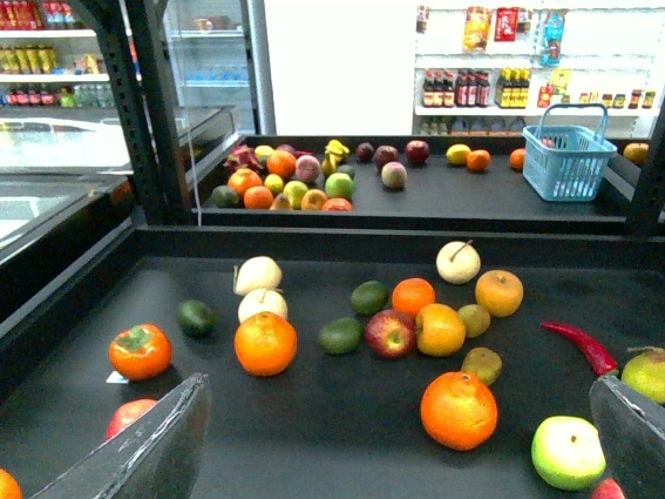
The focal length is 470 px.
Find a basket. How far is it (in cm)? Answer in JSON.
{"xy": [565, 170], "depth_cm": 130.9}
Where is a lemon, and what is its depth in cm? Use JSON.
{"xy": [456, 155], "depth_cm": 161.9}
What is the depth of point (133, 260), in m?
1.021
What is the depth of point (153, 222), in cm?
104.5
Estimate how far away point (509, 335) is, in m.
0.804
